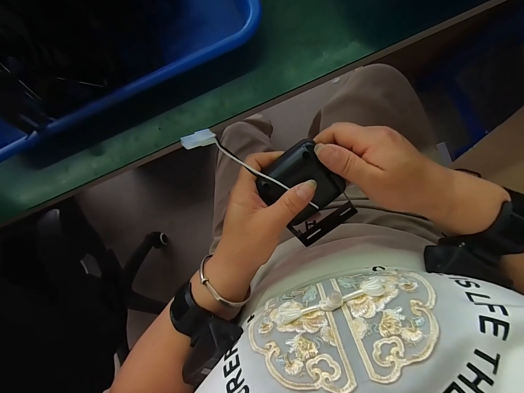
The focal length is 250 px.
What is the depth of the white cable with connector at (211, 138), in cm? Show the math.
Opposite edges: (181, 143), (288, 187)
Real size ≈ 9.9 cm
Size in pixels = √((288 − 181)² + (187 − 143)²) = 116 px
Depth = focal length × real size ÷ size in pixels = 250 × 9.9 ÷ 116 = 21.3 cm
